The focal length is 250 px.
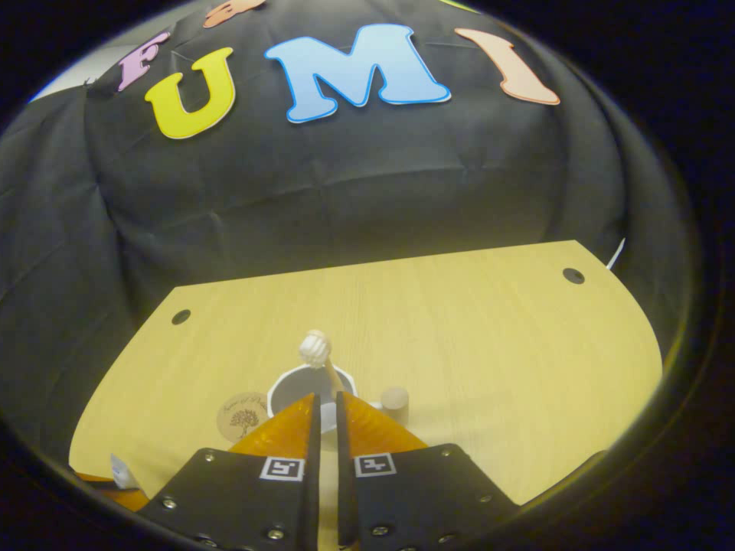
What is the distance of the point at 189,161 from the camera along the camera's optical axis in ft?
1.517

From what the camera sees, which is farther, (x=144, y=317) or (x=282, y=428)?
(x=144, y=317)

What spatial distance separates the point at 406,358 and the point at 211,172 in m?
0.641

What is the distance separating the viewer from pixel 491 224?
51.7 centimetres

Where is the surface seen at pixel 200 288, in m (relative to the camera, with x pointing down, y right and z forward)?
(0.040, -0.452, 0.555)

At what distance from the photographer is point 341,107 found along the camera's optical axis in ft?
1.349

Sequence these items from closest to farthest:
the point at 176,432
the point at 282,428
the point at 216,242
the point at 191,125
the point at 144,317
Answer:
the point at 282,428, the point at 176,432, the point at 191,125, the point at 216,242, the point at 144,317

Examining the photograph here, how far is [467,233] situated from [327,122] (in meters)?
0.421

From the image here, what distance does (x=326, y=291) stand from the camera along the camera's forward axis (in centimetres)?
48.0

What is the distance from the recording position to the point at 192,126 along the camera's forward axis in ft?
1.287

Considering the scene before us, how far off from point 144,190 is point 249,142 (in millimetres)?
442

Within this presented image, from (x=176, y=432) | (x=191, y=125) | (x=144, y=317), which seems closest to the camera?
(x=176, y=432)

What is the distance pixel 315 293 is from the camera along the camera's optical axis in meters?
0.479

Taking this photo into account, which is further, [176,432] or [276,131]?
[276,131]

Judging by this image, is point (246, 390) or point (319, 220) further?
point (319, 220)

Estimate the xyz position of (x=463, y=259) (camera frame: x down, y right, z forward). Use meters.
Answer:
(-0.039, 0.215, 0.515)

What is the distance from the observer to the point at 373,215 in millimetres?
537

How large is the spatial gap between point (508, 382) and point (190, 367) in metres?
0.507

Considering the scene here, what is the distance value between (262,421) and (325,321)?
0.216 m

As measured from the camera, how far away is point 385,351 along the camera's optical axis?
1.107 feet

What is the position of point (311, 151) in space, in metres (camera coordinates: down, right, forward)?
(-0.313, -0.111, 0.467)

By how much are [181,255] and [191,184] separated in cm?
28.7

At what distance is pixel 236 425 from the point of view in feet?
0.784
